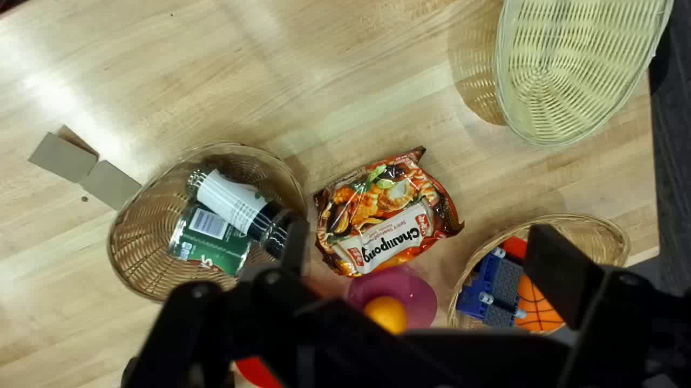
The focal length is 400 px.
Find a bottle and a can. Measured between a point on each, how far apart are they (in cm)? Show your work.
Bottle: pixel (257, 216), depth ≈ 38.1 cm
Can: pixel (207, 241), depth ≈ 39.6 cm
Difference in the image plane ≈ 6.0 cm
Depth difference = 39.6 - 38.1 = 1.5 cm
Straight-line distance = √(difference in the image plane² + depth difference²) = √(6.0² + 1.5²) = 6.2 cm
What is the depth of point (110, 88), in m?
0.391
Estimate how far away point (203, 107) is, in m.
0.408
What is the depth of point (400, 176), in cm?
43.1
